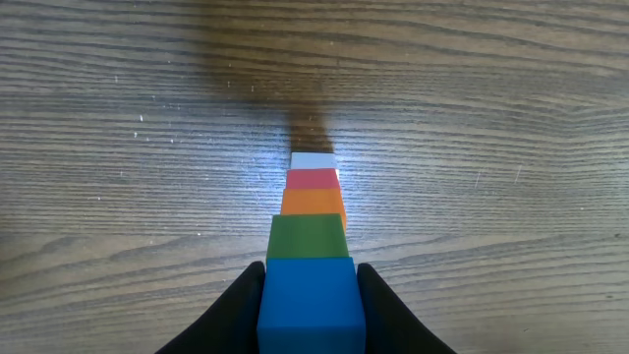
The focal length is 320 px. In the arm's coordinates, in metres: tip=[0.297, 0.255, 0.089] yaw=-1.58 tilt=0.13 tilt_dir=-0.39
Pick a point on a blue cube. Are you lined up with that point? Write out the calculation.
Blue cube: at (312, 307)
Spot straight below the gripper: (314, 279)
Gap right in the picture ≈ -0.001 m
Gap up in the picture ≈ 0.008 m (as if seen from straight overhead; perspective puts the point's pixel below the landing spot)
Picture right, in the arm's axes = (cos(yaw), sin(yaw)) = (cos(-1.58), sin(-1.58)) = (-0.009, -1.000)
Picture up, in the arm's axes = (-sin(yaw), cos(yaw)) = (1.000, -0.009)
Move = gap right × picture right + gap up × picture up = -0.001 × (-0.009, -1.000) + 0.008 × (1.000, -0.009) = (0.008, 0.001) m
Goal = tip + move = (0.297, 0.255) + (0.008, 0.001) = (0.305, 0.256) m
Length of the move = √(0.008² + 0.001²) = 0.008 m
Lined up (within 0.02 m)? 0.008 < 0.02, so yes
